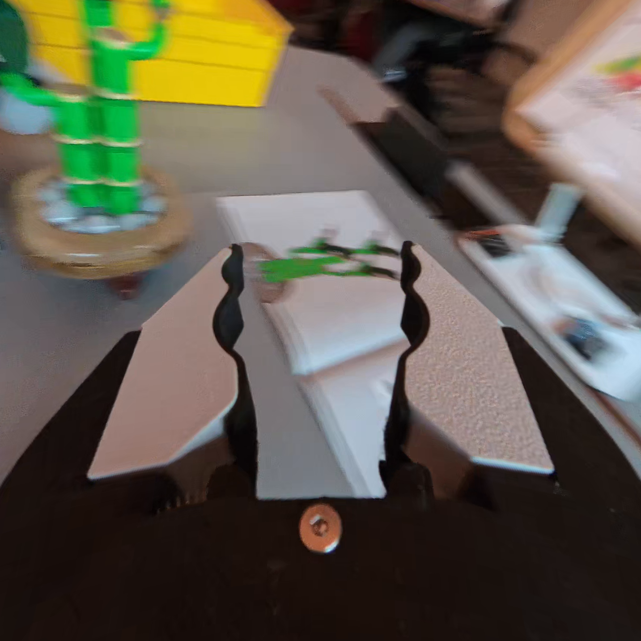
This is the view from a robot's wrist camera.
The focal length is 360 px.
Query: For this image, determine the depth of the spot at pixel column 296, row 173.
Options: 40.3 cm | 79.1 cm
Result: 40.3 cm
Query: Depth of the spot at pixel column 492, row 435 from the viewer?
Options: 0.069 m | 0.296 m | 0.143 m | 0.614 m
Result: 0.069 m
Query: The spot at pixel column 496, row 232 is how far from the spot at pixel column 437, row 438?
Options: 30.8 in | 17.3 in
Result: 17.3 in
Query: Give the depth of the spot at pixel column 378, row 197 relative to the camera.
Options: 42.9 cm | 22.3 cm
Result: 42.9 cm
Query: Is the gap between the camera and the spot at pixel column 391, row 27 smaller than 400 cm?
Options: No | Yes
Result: Yes
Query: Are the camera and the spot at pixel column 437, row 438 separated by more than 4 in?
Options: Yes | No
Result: No
